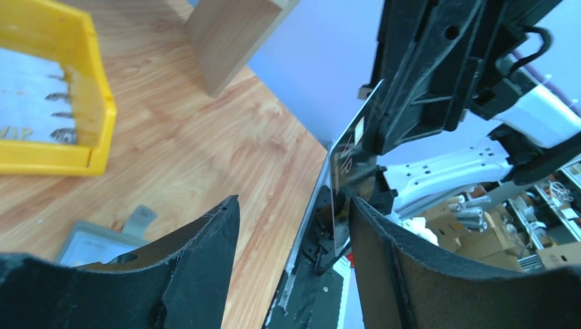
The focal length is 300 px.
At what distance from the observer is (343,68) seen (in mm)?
702

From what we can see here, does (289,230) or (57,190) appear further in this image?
(289,230)

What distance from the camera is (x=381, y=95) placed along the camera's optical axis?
0.161 m

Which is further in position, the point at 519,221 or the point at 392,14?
the point at 519,221

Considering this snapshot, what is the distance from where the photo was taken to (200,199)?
39.9 centimetres

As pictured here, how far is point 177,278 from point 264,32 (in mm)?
451

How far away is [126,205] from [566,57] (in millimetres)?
760

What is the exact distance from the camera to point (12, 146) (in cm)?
23.8

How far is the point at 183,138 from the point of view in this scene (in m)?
0.437

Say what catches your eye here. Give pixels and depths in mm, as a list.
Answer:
- black credit card (346,171): 160 mm

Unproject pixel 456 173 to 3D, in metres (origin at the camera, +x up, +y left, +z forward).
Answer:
(-0.010, -0.254, 0.466)

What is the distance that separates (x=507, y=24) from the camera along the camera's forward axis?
23.3cm

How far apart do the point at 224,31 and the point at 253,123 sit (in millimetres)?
173

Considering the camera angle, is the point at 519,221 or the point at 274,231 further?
the point at 519,221

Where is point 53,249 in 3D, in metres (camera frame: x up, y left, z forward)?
(-0.071, 0.212, 0.256)

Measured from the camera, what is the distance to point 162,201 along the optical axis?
1.171ft

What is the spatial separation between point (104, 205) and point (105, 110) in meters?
0.100

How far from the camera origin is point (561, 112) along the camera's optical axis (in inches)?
14.49
